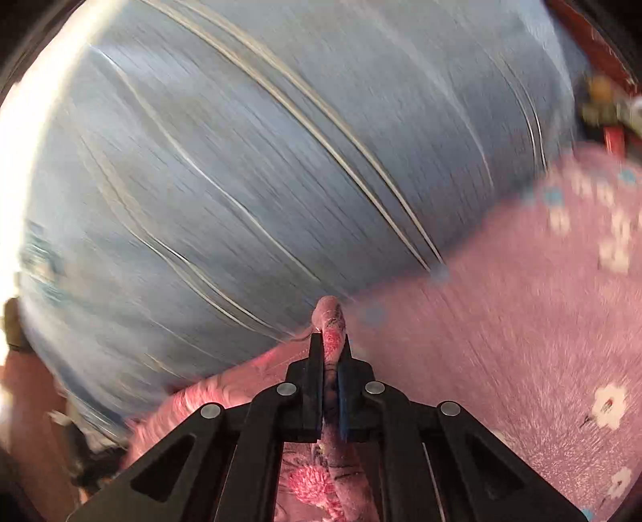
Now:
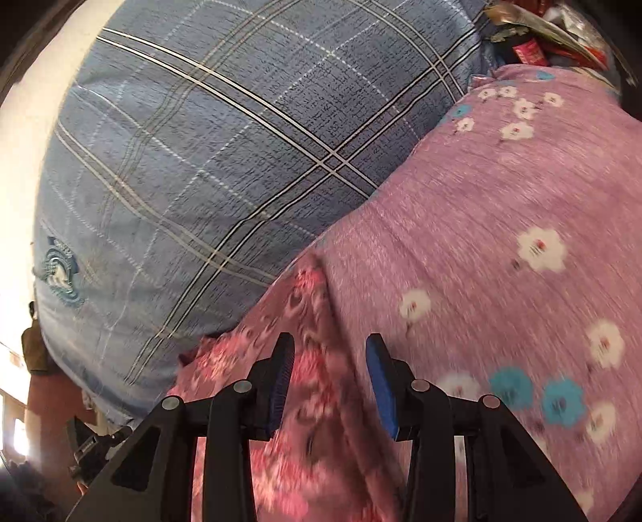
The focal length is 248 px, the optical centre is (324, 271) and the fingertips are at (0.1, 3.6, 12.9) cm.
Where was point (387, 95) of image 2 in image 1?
[485, 154]
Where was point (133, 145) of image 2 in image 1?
[143, 142]
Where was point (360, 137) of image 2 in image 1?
[444, 198]
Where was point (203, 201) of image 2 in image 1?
[227, 242]
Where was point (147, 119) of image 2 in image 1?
[165, 108]
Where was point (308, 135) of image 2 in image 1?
[384, 179]
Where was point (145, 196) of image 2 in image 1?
[148, 213]
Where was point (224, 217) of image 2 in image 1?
[254, 269]
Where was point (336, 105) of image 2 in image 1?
[431, 154]
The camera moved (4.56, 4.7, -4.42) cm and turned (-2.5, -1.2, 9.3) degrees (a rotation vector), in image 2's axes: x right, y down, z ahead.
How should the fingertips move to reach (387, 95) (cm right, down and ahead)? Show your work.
In image 1: (485, 154)
Lens distortion: too large to triangulate
Depth ≈ 17.3 cm
Right of the camera ≈ 5.5 cm
Down from the camera ≈ -15.5 cm
From the fingertips = (right, down, depth) - fingertips = (5.5, -15.5, 17.3) - (0.1, 3.6, 12.9) = (5.4, -19.1, 4.4) cm
Would closing now pinch that exact spot? no
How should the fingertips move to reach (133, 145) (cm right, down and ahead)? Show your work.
In image 1: (143, 142)
Lens distortion: too large to triangulate
Depth ≈ 16.5 cm
Right of the camera ≈ -18.9 cm
Down from the camera ≈ -12.4 cm
From the fingertips = (right, down, depth) - fingertips = (-18.9, -12.4, 16.5) - (0.1, 3.6, 12.9) = (-19.0, -16.0, 3.6) cm
Would closing now pinch that exact spot? no
